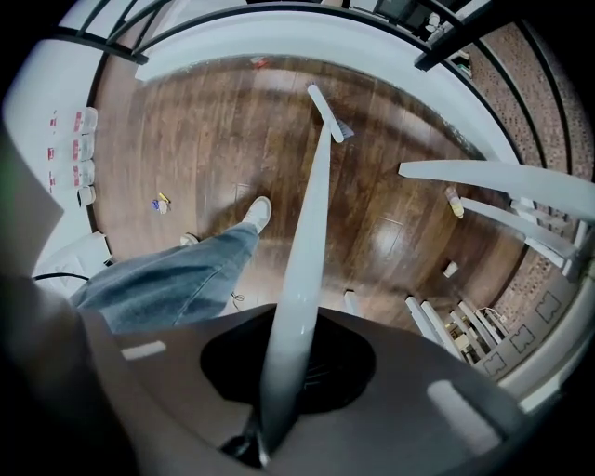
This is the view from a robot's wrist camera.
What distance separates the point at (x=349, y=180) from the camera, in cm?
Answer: 56.3 cm
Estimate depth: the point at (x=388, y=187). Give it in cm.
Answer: 55.5 cm
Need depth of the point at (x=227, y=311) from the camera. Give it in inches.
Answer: 39.0 in
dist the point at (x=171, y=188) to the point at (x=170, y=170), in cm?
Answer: 9.9 cm
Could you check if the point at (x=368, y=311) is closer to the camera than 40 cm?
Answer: no
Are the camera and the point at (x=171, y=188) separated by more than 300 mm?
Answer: yes
